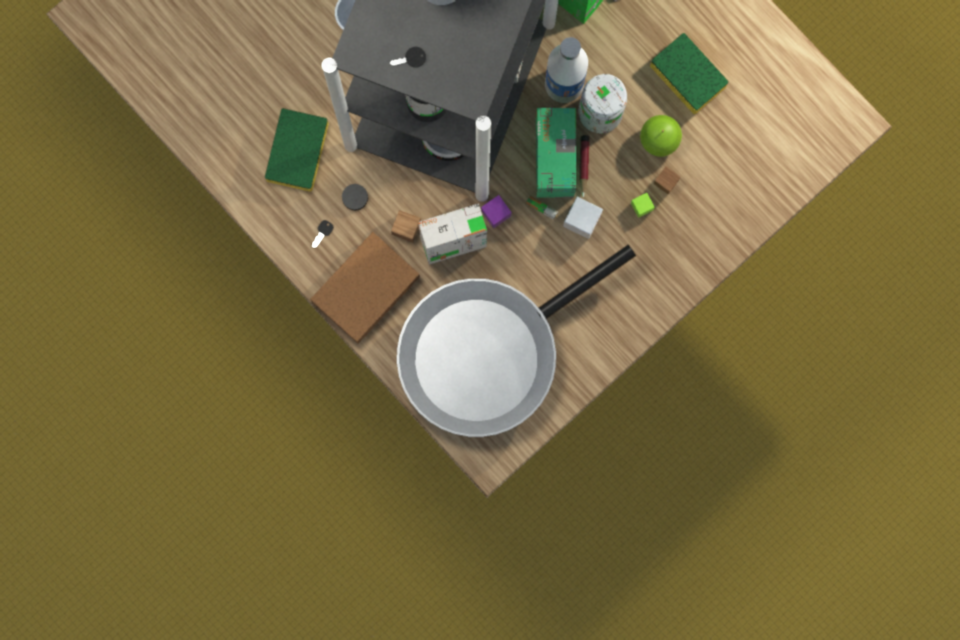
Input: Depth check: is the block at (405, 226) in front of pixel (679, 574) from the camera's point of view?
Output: yes
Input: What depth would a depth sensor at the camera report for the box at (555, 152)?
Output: about 3.40 m
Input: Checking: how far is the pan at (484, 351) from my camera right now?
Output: about 3.43 m
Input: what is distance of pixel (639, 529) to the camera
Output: about 4.14 m
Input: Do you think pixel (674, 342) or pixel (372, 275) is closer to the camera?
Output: pixel (372, 275)
